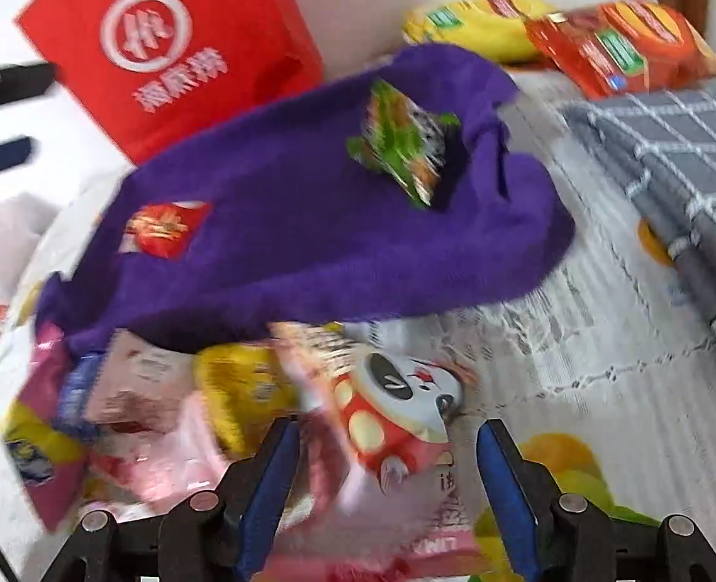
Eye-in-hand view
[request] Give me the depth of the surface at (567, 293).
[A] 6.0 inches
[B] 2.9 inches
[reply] A
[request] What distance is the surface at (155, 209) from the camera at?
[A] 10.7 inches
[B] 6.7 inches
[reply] A
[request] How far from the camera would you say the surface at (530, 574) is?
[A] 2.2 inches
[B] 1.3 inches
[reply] A
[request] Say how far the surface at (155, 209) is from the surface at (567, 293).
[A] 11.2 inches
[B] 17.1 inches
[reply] A
